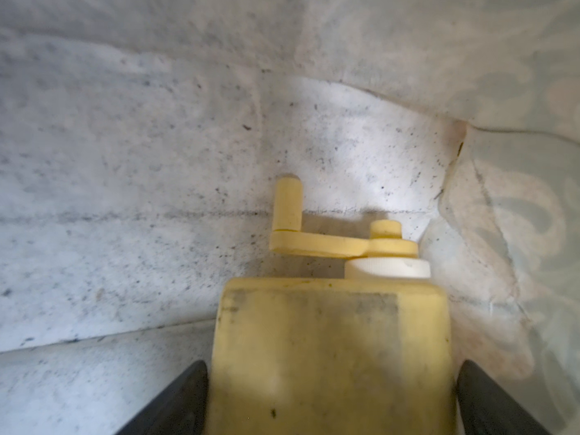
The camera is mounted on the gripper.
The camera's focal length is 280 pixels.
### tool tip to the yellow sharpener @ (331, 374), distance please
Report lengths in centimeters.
0.8cm

